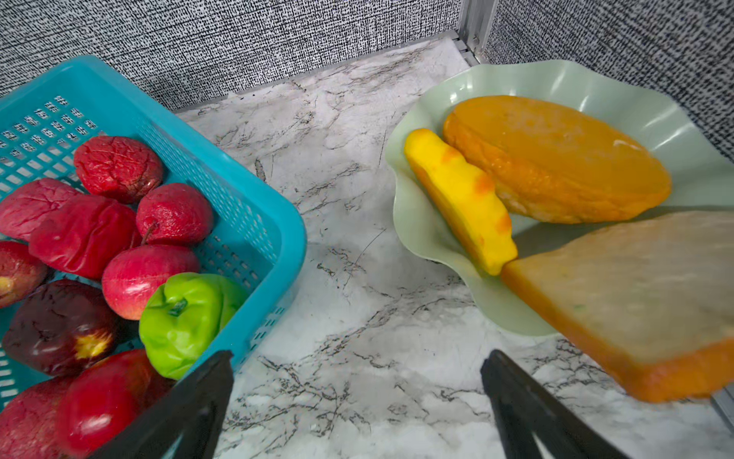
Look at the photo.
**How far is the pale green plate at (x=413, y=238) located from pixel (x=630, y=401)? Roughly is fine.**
Going straight from the pale green plate at (x=413, y=238) to pixel (x=630, y=401) covers 0.18 m.

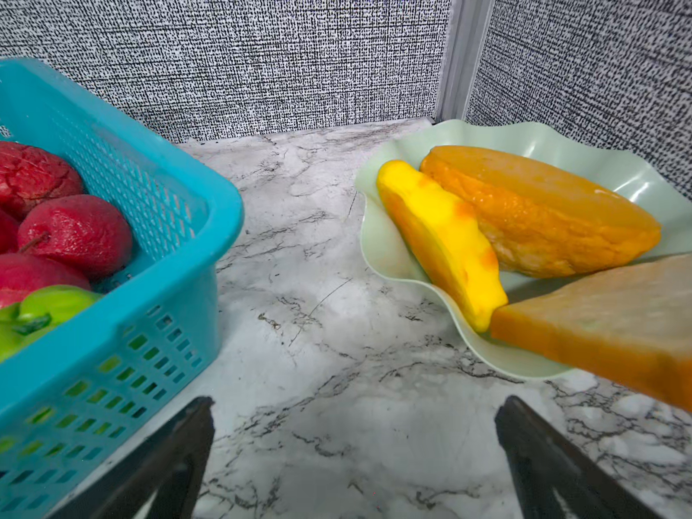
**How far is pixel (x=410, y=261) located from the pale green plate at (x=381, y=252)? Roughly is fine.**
Going straight from pixel (x=410, y=261) to the pale green plate at (x=381, y=252) covers 0.04 m.

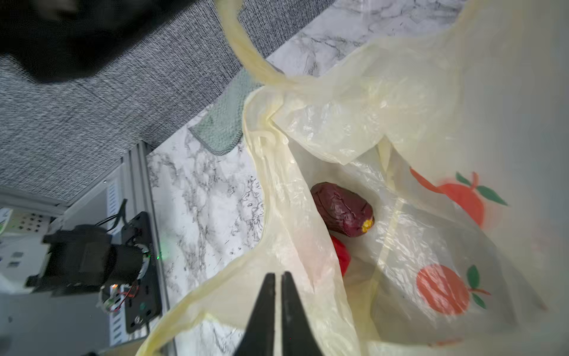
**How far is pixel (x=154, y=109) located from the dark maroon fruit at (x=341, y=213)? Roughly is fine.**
Going straight from pixel (x=154, y=109) to the dark maroon fruit at (x=341, y=213) covers 0.51 m.

